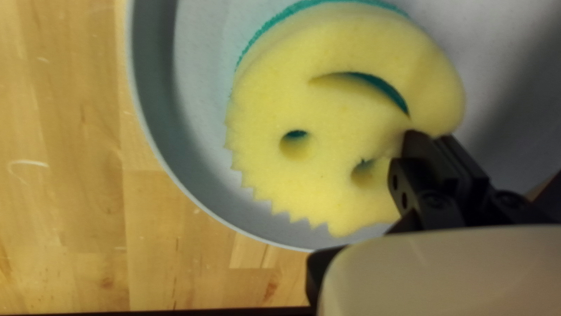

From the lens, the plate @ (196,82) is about 17 centimetres away.
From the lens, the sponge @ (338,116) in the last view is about 14 centimetres away.
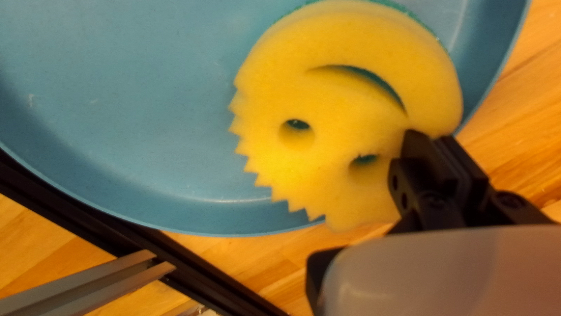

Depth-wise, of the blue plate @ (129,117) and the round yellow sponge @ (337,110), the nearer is the round yellow sponge.
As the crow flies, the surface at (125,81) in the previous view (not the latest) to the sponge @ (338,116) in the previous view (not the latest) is 10 centimetres.
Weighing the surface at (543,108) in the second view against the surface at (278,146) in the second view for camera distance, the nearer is the surface at (278,146) in the second view.
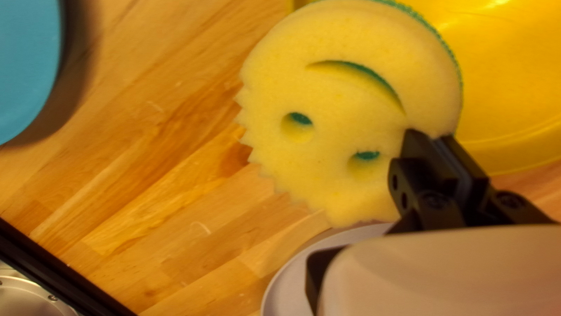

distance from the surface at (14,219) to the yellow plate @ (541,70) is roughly 46 centimetres
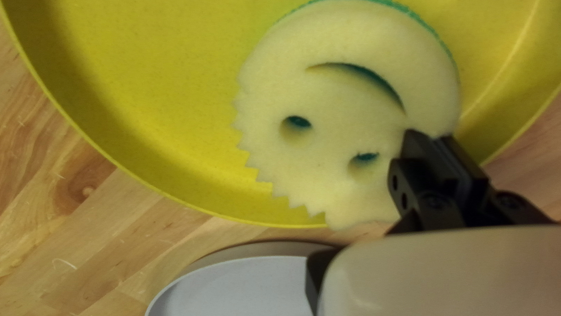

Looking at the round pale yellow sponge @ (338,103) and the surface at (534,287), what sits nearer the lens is the surface at (534,287).
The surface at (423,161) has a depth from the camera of 13 centimetres.
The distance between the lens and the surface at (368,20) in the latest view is 13 centimetres.
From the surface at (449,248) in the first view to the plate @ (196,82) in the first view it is 13 centimetres.
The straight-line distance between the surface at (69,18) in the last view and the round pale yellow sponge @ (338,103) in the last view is 13 centimetres.
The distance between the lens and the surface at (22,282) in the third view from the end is 26 centimetres.
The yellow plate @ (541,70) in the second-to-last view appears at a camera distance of 24 centimetres.
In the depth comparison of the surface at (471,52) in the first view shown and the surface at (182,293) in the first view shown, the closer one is the surface at (471,52) in the first view shown.
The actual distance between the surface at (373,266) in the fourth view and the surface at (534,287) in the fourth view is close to 3 centimetres.
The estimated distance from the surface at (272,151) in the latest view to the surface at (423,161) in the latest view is 7 centimetres.
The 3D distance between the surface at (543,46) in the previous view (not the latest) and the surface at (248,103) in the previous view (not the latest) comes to 21 centimetres.
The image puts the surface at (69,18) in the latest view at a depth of 17 centimetres.
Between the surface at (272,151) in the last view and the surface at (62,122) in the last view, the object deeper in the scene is the surface at (62,122) in the last view.
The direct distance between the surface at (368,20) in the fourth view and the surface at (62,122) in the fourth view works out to 18 centimetres.
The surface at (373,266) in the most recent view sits 7 centimetres from the camera.
